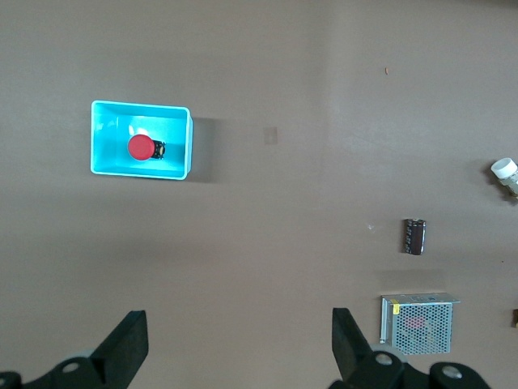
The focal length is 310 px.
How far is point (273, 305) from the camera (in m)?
0.582
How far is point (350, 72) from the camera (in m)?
0.538
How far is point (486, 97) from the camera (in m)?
0.554
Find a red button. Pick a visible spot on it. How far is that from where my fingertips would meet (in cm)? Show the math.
Where the fingertips would meet: at (241, 316), depth ≈ 16.4 cm
Red button: at (141, 145), depth ≈ 45.9 cm
Forward = object depth - fingertip depth = 45.9 - 16.4 = 29.5 cm
Right of the fingertips ≈ -16.6 cm
Down from the fingertips ≈ -13.9 cm
Straight-line distance = √(forward² + right² + down²) = √(29.5² + (-16.6)² + (-13.9)²) = 36.6 cm
